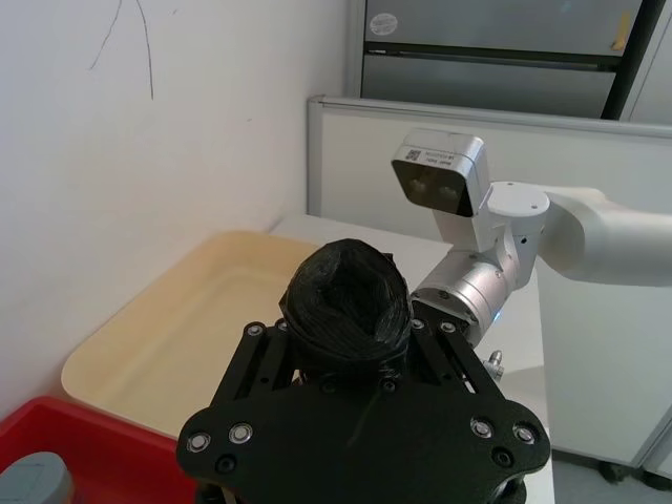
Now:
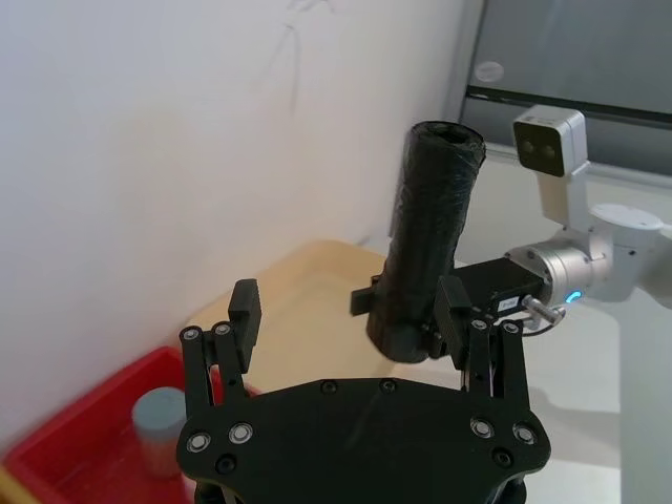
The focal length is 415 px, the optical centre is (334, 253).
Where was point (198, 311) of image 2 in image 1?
[80, 344]
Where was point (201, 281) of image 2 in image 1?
[74, 310]
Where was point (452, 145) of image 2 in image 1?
moved
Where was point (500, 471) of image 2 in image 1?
on the gripper
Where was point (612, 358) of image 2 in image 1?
[533, 304]
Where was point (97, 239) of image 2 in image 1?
out of view
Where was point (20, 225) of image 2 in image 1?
out of view
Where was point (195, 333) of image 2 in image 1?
on the gripper
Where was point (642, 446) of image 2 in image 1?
[567, 372]
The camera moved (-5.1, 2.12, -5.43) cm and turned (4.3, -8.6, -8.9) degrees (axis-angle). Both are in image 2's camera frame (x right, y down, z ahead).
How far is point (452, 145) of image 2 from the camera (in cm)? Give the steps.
Same point in image 1: it moved, so can't triangulate
Depth by eye ≈ 21.2 cm
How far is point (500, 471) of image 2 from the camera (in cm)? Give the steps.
Same point in image 1: it moves with the camera, so can't triangulate
Depth by eye ≈ 9.9 cm
